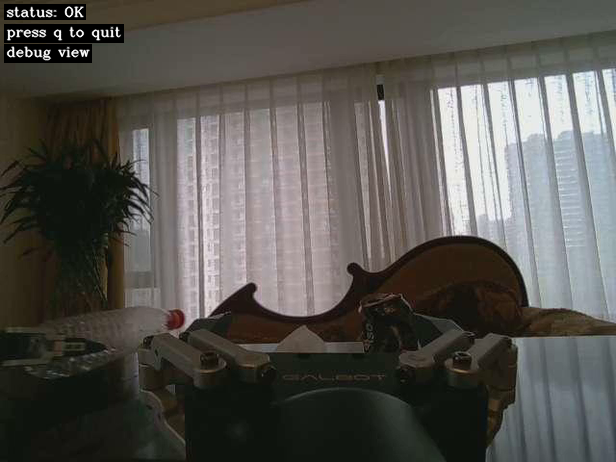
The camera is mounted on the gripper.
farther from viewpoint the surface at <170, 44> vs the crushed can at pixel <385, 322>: the surface at <170, 44>
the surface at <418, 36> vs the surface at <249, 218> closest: the surface at <418, 36>
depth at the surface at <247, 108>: 2.7 meters
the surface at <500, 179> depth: 2.4 meters
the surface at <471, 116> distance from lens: 2.5 meters
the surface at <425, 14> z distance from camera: 2.0 meters
